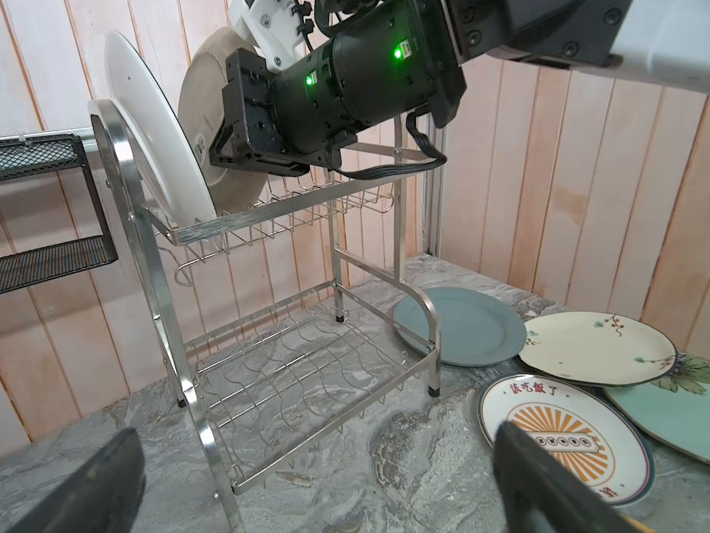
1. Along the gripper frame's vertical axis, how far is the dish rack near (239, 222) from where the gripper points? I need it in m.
Down 0.022 meters.
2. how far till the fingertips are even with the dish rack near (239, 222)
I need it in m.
0.188 meters.
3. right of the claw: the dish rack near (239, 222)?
No.
